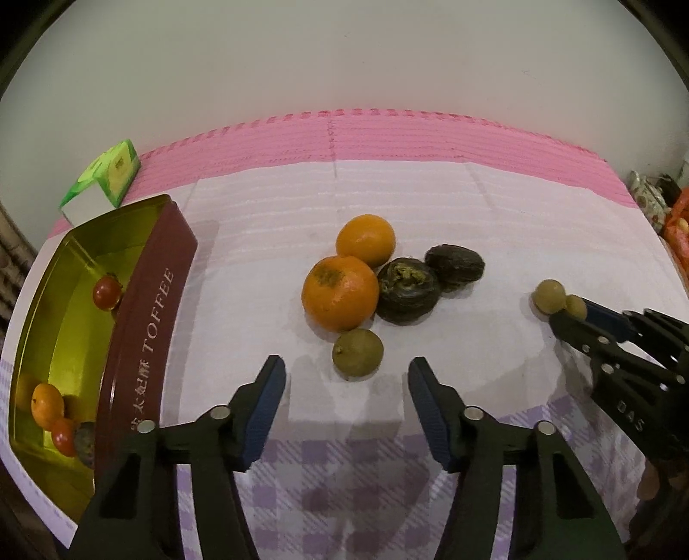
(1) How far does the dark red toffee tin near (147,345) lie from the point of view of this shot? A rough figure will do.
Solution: Roughly 0.12 m.
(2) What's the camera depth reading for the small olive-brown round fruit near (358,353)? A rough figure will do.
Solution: The depth is 0.12 m.
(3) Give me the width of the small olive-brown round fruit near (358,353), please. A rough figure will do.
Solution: The small olive-brown round fruit near (358,353): about 0.03 m.
